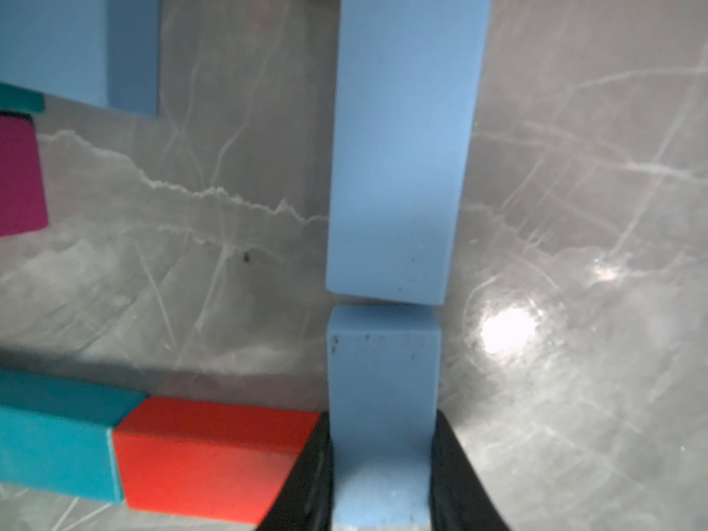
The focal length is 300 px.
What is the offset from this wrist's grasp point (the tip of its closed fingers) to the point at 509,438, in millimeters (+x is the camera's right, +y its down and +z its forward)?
(42, 3, 1)

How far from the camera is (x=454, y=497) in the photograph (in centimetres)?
6.4

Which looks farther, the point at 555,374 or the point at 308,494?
the point at 555,374

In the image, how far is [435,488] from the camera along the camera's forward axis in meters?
0.081

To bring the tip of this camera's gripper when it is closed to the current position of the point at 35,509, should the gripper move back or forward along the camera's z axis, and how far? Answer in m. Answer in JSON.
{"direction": "forward", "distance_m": 0.033}

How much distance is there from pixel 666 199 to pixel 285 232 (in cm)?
10.0

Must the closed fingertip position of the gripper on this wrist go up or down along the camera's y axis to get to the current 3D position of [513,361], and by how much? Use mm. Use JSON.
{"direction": "up", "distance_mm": 23}

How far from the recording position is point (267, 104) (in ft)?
0.254

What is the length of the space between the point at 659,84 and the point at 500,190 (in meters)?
0.041

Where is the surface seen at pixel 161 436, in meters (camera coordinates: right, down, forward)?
(-0.056, 0.047, 0.090)

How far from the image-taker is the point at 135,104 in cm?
7.3

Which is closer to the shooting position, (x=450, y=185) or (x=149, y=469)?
(x=450, y=185)

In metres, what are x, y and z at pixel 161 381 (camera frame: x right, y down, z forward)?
(-0.065, 0.036, 0.104)

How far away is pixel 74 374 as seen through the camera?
10.7 centimetres

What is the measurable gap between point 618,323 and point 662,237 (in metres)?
0.024

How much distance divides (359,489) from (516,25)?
11.9 cm

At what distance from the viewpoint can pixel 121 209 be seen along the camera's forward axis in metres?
0.089

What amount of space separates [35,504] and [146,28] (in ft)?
0.564

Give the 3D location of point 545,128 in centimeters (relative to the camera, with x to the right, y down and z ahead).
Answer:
(4.8, -3.2, 7.1)

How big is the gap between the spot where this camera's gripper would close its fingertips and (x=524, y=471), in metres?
0.051

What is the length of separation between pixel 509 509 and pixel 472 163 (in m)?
0.111

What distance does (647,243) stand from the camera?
0.248ft

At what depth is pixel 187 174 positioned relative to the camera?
84mm

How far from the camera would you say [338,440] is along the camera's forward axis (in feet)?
0.274
